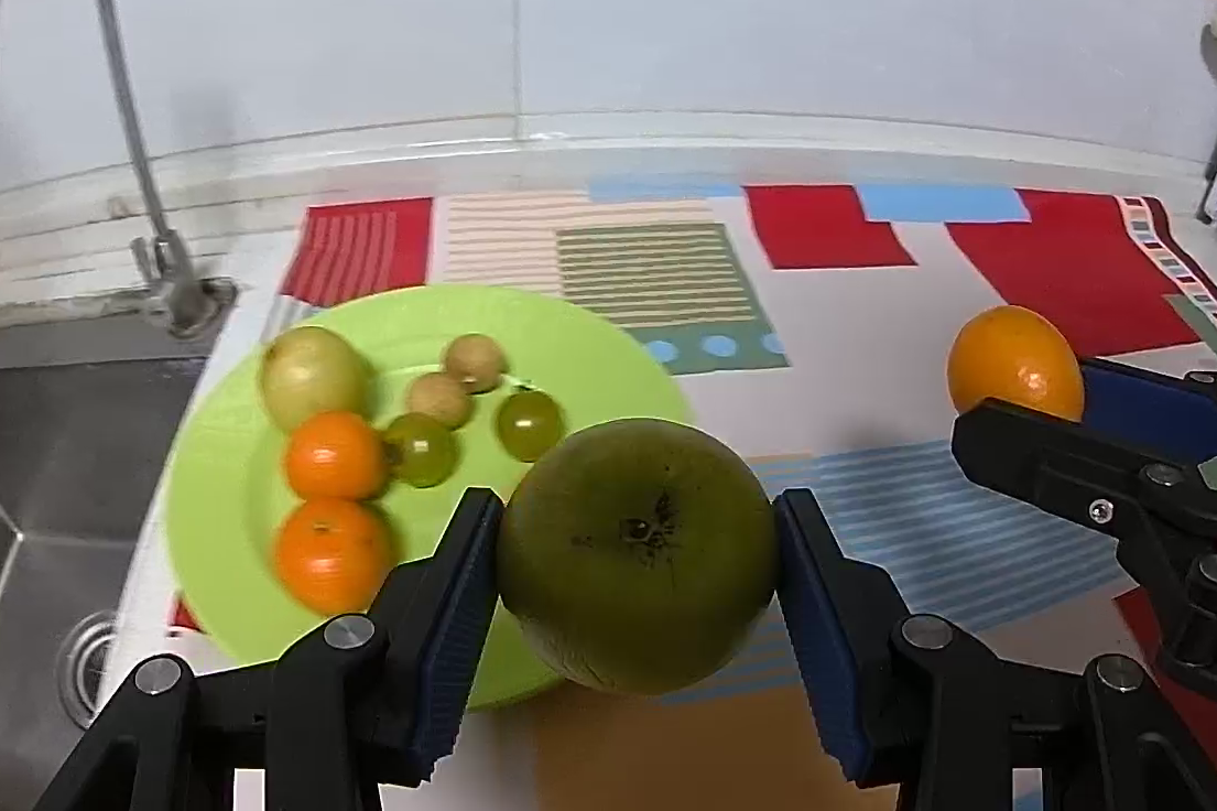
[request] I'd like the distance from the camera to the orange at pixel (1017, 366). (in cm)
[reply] 13.0
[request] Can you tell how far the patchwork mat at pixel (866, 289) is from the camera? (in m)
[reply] 0.399
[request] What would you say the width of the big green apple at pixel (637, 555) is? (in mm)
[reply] 46
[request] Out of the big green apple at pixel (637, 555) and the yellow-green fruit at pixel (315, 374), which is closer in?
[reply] big green apple
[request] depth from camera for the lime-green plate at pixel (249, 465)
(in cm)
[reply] 25.1
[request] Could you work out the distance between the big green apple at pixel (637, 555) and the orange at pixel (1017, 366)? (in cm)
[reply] 9.2
